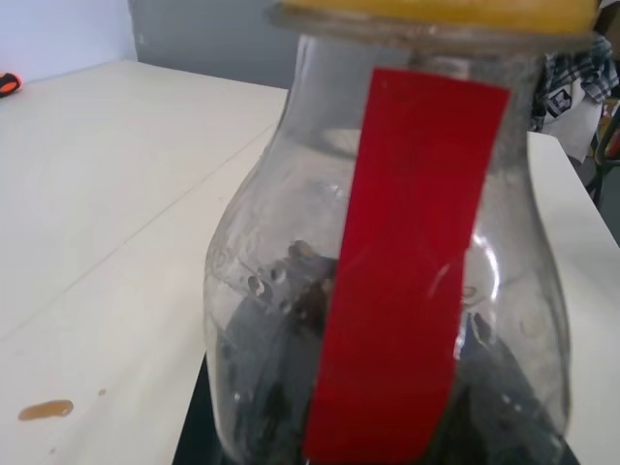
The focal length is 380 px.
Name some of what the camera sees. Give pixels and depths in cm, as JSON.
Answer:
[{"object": "red label strip", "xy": [407, 263], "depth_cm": 11.2}]

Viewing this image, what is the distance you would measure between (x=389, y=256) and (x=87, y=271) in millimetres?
223

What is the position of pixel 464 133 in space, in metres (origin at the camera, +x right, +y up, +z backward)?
(0.043, 0.029, -0.107)

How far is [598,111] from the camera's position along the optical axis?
1051 mm

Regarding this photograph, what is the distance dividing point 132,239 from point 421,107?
9.62 inches

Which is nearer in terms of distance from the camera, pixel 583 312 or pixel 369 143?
pixel 369 143

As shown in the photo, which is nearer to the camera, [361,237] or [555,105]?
[361,237]

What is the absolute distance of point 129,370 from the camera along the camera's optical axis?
0.652 feet

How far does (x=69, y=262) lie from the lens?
0.260 metres

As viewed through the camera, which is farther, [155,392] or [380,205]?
[155,392]

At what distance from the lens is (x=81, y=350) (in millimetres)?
206

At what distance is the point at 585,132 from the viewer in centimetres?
106.6

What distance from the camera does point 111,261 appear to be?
26.4 centimetres

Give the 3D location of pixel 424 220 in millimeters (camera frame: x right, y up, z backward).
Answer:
(33, 4, -110)

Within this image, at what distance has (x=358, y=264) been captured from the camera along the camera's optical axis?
11.6 cm

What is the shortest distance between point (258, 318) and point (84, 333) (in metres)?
0.128

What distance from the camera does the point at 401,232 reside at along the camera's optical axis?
0.112 metres

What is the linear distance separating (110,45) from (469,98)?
783 mm
